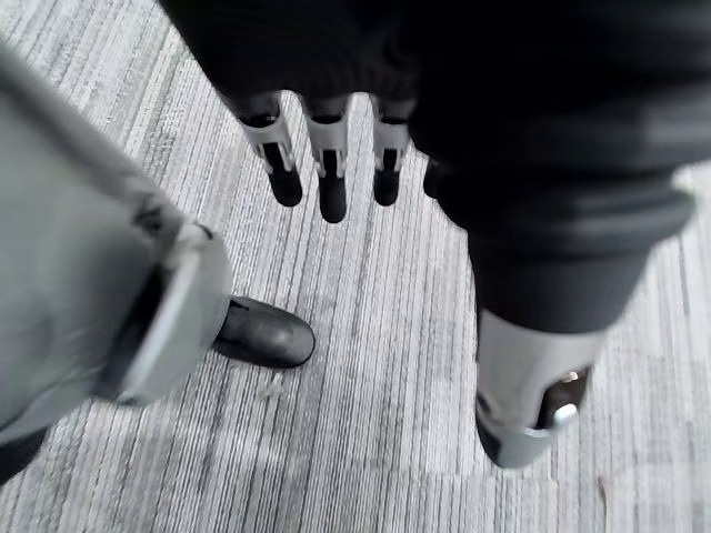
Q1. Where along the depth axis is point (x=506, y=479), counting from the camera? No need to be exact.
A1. About 42 centimetres

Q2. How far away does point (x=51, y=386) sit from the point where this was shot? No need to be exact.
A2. About 8 centimetres

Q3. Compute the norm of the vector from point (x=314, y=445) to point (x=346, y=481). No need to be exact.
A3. About 5 centimetres

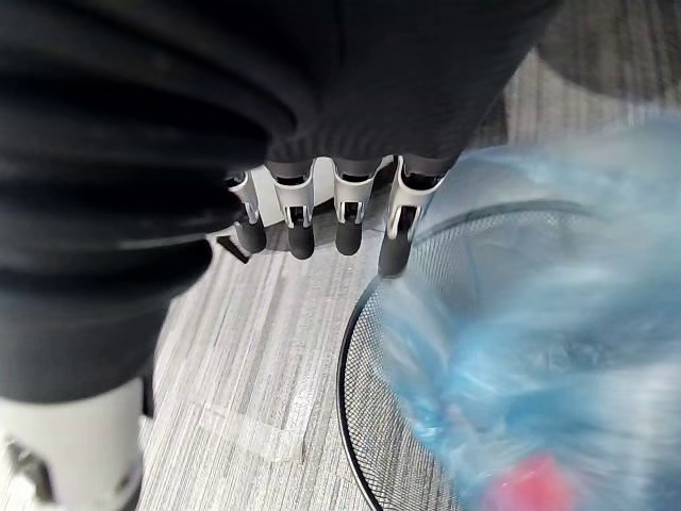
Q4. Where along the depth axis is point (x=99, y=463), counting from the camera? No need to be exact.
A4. About 8 centimetres

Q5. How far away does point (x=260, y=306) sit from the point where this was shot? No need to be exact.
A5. About 78 centimetres

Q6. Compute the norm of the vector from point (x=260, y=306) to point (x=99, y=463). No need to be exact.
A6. About 71 centimetres

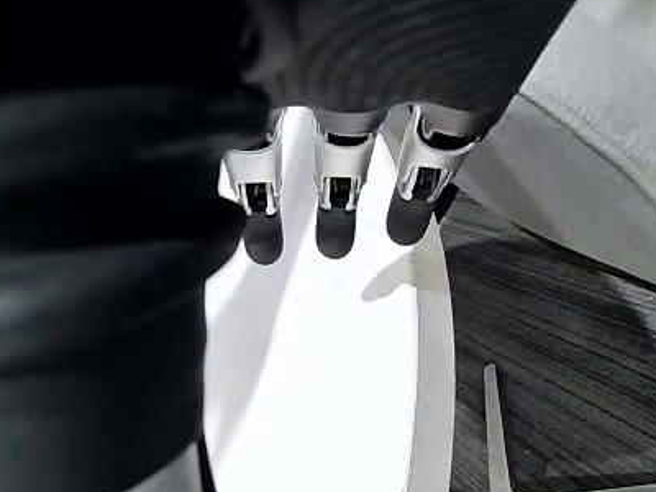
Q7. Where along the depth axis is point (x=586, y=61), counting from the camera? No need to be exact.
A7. About 31 centimetres

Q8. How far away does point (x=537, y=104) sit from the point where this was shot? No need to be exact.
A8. About 30 centimetres

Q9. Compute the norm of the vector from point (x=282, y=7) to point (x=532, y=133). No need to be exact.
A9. About 28 centimetres

